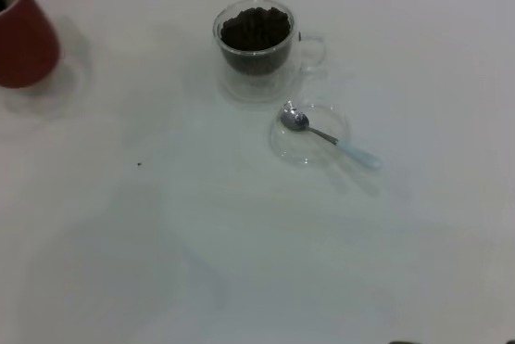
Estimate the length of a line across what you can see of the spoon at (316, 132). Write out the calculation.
Actual size ≈ 11.6 cm
Endpoints: (282, 110), (372, 169)
Size in the image = √((372 - 282)² + (169 - 110)²) = 108 px
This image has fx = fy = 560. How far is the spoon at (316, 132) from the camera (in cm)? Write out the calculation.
Distance = focal length · actual size / size in the image = 560 · 11.6 / 108 = 60.1 cm
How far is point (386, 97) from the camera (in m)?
0.61
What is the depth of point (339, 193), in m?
0.55
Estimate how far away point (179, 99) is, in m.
0.64
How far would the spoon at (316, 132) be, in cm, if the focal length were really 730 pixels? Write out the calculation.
Distance = focal length · actual size / size in the image = 730 · 11.6 / 108 = 78.4 cm
